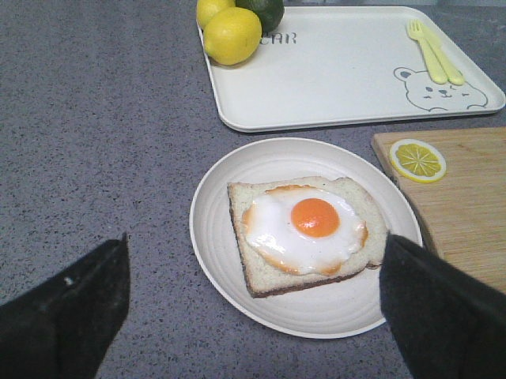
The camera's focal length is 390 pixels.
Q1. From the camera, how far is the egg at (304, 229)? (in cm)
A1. 32.4 cm

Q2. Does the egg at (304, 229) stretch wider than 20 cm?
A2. No

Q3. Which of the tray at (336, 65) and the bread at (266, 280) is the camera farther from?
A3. The tray

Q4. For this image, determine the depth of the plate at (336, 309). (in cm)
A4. 30.6 cm

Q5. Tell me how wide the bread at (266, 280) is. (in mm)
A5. 134 mm

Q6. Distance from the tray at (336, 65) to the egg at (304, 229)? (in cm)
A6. 29.8 cm

